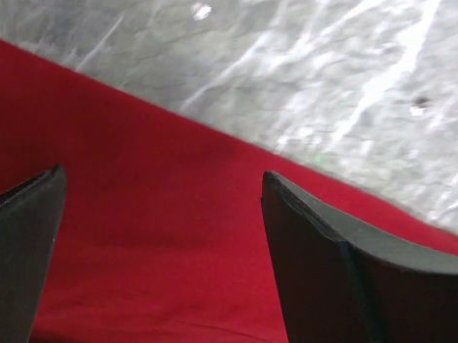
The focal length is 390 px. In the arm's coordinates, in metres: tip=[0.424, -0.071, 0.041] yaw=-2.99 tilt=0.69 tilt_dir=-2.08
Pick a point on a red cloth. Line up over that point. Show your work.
Red cloth: pixel (162, 279)
Spot straight below the gripper: (139, 155)
Gap right in the picture ~ 0.010 m
Gap up in the picture ~ -0.072 m
Picture right, in the arm's axes = (cos(yaw), sin(yaw)) = (cos(-2.99), sin(-2.99)) = (-0.989, -0.151)
Picture up, in the arm's axes = (-sin(yaw), cos(yaw)) = (0.151, -0.989)
Move = gap right * picture right + gap up * picture up = 0.010 * (-0.989, -0.151) + (-0.072) * (0.151, -0.989) = (-0.021, 0.070) m
Target = tip + move = (0.424, -0.071) + (-0.021, 0.070) = (0.403, -0.001) m
Distance to move = sqrt((-0.021)**2 + 0.070**2) = 0.073 m
Lined up to begin with (within 0.02 m)? 0.073 >= 0.02, so no
